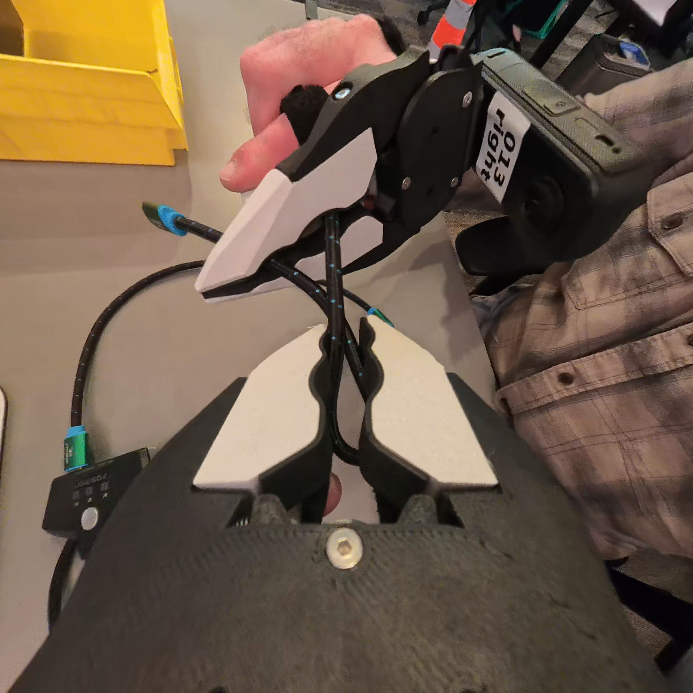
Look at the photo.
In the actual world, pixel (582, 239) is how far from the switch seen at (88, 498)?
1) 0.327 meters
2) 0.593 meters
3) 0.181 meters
1

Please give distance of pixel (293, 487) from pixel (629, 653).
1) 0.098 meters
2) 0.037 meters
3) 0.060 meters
3

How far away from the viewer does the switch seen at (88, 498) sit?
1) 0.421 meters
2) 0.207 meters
2

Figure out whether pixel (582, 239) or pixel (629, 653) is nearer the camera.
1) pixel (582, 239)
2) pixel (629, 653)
2

